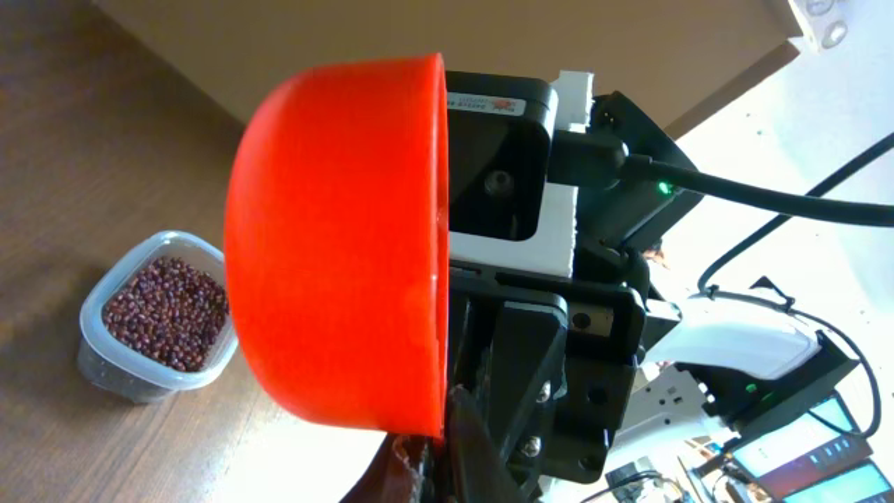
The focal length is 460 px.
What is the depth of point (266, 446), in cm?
45.9
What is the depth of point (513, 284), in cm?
15.1
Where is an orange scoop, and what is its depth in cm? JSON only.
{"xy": [337, 201], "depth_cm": 6.6}
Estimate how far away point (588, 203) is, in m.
0.201
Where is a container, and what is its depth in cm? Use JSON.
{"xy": [126, 372], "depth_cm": 34.0}
